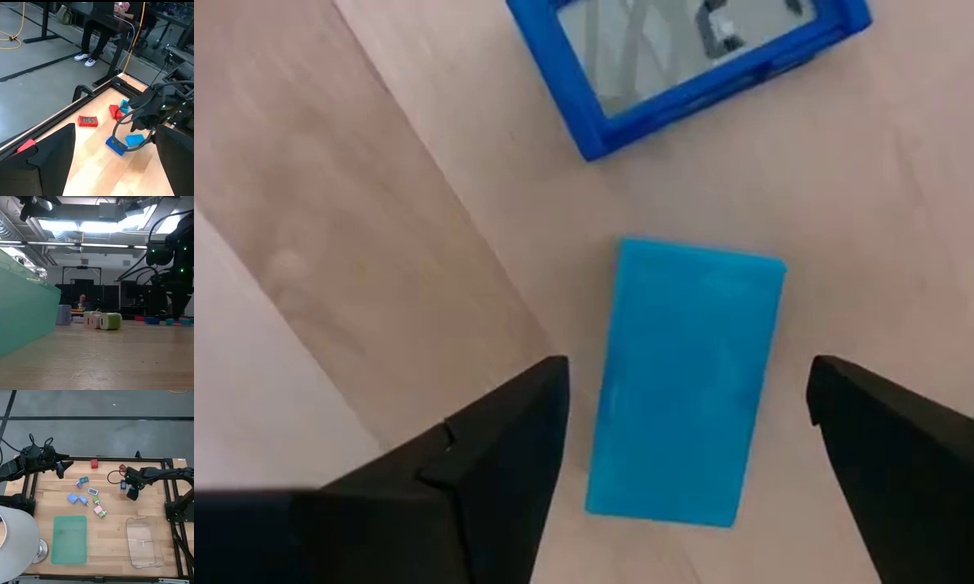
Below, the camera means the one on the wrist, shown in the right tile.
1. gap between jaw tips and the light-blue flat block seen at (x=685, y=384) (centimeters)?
0.4 centimeters
